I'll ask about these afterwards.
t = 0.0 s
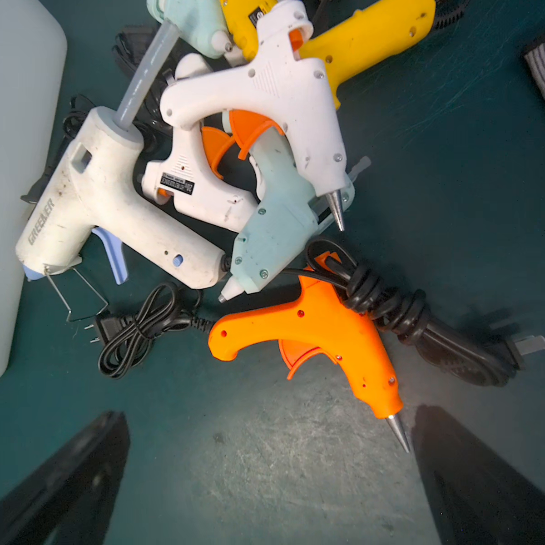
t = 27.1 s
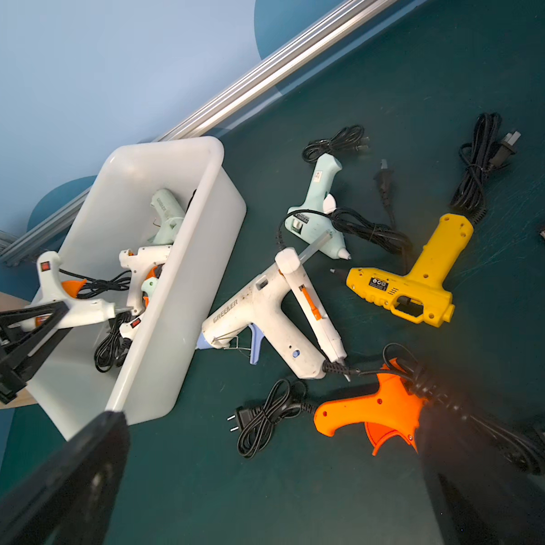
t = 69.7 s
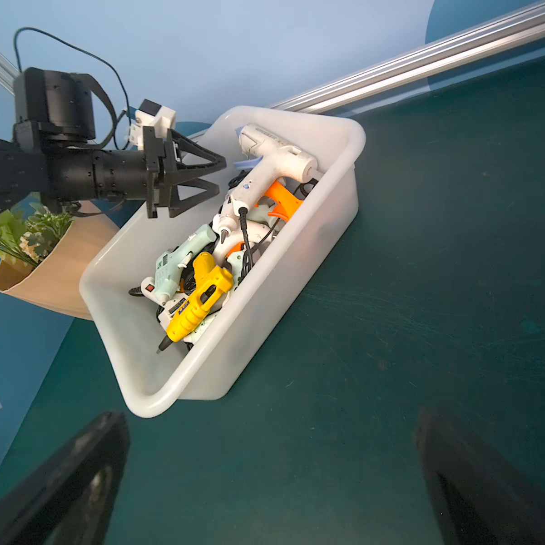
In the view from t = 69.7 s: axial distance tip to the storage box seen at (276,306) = 266 millimetres
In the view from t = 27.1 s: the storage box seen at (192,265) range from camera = 416 millimetres
